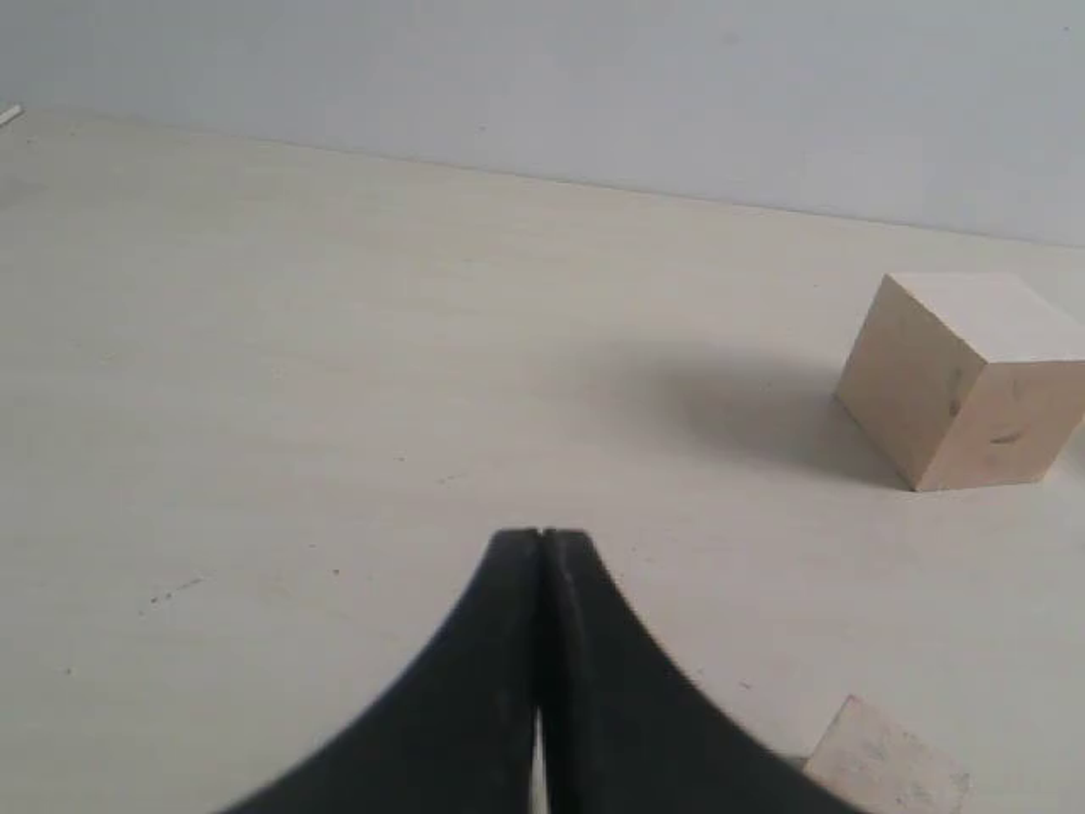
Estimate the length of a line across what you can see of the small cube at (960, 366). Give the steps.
Physical size: about 10.9 cm
Edges: (960, 273), (960, 487)
Size in the image = 487 - 273 = 214 px
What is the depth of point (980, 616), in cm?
35.5
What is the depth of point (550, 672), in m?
0.097
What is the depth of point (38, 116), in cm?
63.3
